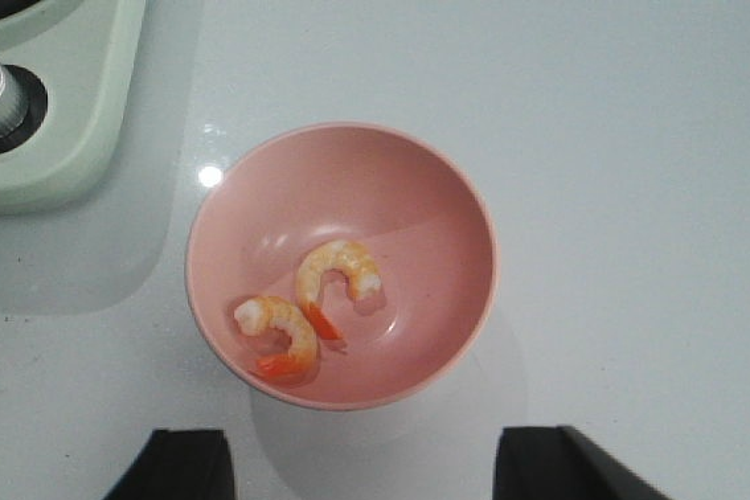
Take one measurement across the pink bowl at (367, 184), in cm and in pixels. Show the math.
Physical size ≈ 13.4 cm
Edges: (187, 266), (496, 266)
Apparent size = 496 - 187 = 309 px
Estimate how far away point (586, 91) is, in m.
0.383
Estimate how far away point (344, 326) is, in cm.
32.5
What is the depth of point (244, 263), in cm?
31.8
